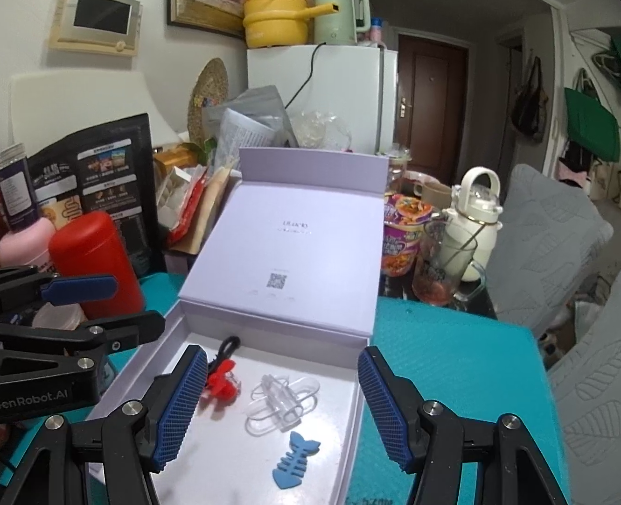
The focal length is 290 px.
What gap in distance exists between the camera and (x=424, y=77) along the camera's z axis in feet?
9.586

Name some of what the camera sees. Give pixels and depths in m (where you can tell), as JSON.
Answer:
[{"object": "lilac gift box", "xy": [350, 403]}, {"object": "counter", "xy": [452, 352], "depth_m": 0.309}]

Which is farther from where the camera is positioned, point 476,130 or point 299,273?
point 476,130

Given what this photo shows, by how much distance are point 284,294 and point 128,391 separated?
0.640ft

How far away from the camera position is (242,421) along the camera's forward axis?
0.237 metres

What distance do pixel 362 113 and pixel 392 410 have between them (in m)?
0.943

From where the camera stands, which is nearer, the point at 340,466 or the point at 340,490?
the point at 340,490

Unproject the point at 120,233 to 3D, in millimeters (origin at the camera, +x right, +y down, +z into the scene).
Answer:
(-274, -33, 352)

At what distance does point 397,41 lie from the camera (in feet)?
8.866

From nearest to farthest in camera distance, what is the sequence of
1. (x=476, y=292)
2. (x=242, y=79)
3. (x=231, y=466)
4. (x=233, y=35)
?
(x=231, y=466)
(x=476, y=292)
(x=233, y=35)
(x=242, y=79)

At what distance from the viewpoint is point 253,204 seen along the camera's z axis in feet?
1.307

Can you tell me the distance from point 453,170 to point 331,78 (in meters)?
3.210

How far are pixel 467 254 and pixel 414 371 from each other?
0.176m

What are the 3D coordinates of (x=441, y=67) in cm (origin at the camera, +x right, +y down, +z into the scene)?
(168.1, -231.7, 278.4)

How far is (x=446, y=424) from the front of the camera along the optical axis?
6.5cm

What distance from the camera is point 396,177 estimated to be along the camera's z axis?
27.73 inches

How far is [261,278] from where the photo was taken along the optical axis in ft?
1.038

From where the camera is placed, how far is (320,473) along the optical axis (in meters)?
0.196
